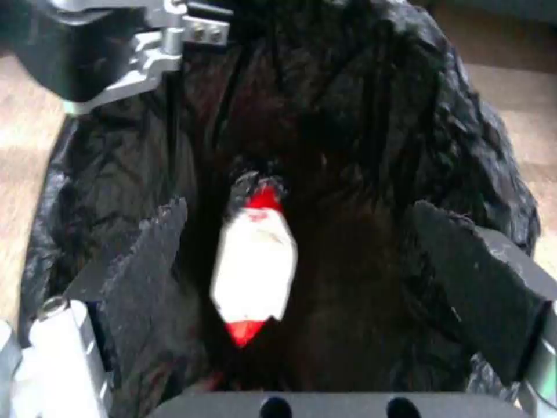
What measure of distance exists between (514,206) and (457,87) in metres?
0.057

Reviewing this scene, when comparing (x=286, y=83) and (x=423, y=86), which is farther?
(x=286, y=83)

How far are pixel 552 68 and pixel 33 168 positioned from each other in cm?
156.4

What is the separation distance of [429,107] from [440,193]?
4.2 centimetres

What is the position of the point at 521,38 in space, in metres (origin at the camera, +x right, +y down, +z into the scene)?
(0.943, -0.502, 1.090)

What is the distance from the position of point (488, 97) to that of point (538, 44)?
1.630 feet

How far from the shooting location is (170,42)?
0.139m

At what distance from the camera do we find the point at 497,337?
81mm

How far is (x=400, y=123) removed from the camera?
0.657 feet

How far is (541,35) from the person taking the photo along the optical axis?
1144 millimetres

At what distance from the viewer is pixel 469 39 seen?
0.981 meters

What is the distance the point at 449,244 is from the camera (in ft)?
0.331

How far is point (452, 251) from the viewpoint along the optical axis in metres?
0.100

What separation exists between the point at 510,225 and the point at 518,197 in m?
0.013

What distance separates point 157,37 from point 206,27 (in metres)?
0.028

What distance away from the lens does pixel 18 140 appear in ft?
1.481

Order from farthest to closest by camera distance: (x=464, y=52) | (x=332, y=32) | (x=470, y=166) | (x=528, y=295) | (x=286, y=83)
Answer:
(x=464, y=52) → (x=286, y=83) → (x=332, y=32) → (x=470, y=166) → (x=528, y=295)

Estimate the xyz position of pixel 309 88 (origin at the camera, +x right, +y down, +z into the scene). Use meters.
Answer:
(0.025, -0.074, 0.228)

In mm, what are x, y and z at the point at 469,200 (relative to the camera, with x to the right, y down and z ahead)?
(112, -4, 164)

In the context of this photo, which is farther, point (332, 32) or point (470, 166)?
point (332, 32)

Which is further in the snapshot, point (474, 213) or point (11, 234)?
point (11, 234)

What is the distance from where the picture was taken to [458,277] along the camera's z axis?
97 millimetres

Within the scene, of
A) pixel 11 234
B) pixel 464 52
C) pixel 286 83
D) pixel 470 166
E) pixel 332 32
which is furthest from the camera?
pixel 464 52
